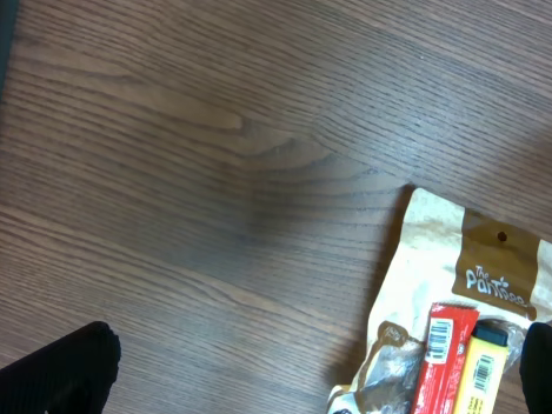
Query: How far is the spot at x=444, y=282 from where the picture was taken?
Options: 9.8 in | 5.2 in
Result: 9.8 in
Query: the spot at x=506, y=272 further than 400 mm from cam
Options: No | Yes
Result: No
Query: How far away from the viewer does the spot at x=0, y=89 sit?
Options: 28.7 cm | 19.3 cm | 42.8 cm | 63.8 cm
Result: 28.7 cm
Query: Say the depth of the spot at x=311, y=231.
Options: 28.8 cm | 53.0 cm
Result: 28.8 cm
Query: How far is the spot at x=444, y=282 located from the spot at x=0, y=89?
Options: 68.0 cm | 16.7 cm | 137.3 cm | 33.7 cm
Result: 33.7 cm
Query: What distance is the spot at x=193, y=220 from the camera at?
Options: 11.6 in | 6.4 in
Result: 11.6 in
